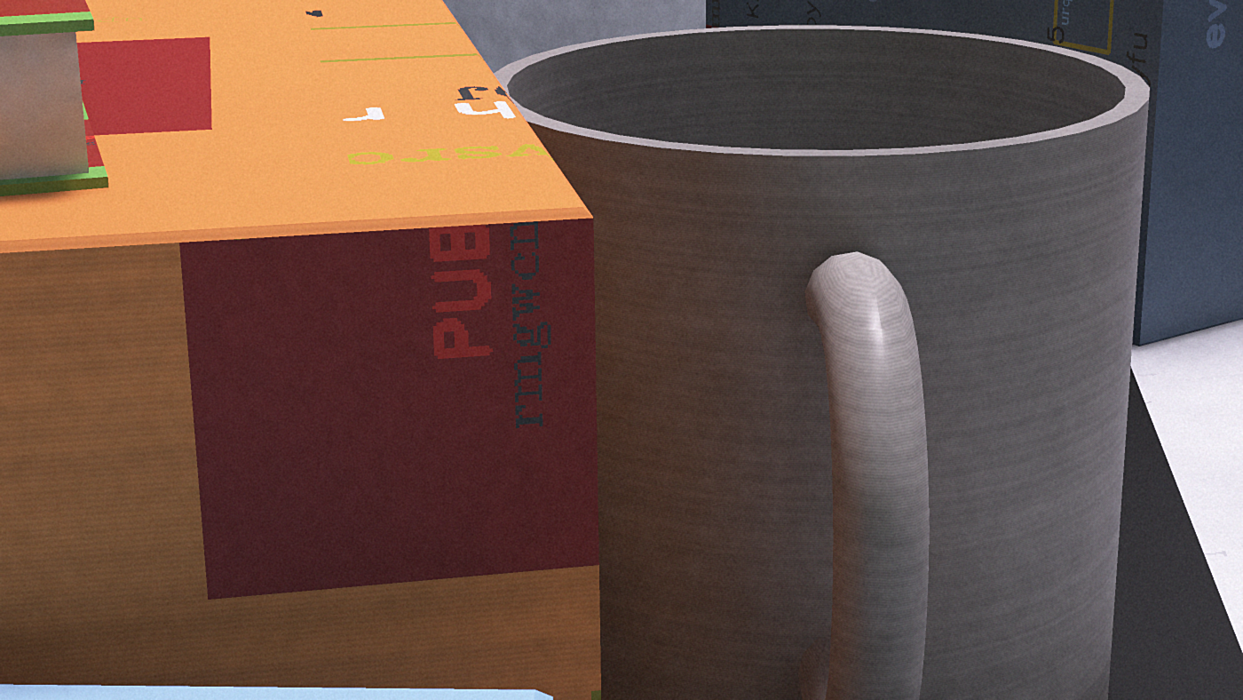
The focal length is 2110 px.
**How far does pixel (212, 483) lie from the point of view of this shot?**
17.9 centimetres

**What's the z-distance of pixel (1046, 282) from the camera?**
24.8 centimetres

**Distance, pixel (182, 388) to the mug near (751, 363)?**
8.5 centimetres

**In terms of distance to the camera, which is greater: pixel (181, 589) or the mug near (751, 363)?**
the mug near (751, 363)

